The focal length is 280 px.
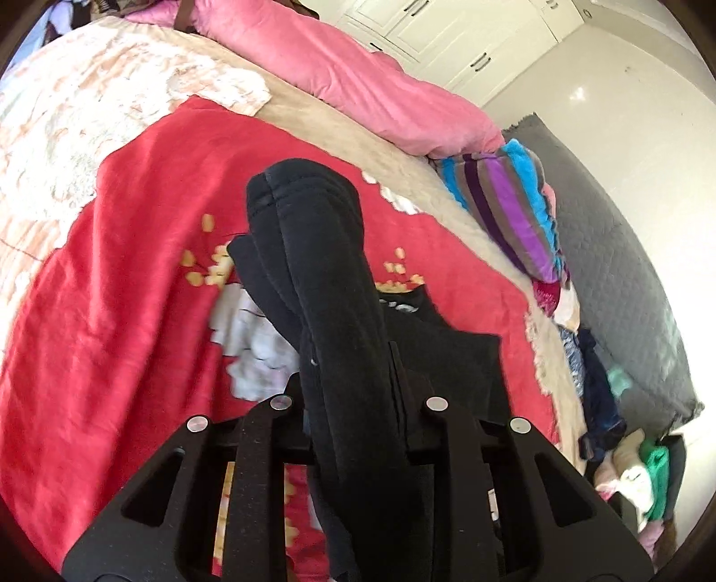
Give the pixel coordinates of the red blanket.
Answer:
(112, 291)

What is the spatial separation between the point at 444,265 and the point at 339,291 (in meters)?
0.365

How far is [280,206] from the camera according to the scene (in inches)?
3.90

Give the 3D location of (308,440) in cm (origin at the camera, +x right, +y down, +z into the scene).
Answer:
(-1.4, 4.4, 6.8)

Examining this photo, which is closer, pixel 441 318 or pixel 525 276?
pixel 441 318

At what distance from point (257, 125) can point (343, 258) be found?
0.322 metres

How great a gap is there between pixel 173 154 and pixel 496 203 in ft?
2.368

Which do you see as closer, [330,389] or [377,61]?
[330,389]

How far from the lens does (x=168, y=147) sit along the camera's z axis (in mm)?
195

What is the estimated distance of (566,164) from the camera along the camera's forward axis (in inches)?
48.62

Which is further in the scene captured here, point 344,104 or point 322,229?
point 344,104

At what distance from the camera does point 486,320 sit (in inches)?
17.66

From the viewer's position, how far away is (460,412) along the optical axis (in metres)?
0.072

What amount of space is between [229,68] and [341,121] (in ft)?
0.917

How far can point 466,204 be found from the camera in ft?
2.436

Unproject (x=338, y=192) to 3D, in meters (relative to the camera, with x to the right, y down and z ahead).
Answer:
(-0.008, -0.039, 0.110)

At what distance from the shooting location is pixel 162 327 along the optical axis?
6.13 inches

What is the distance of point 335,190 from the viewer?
4.29 inches
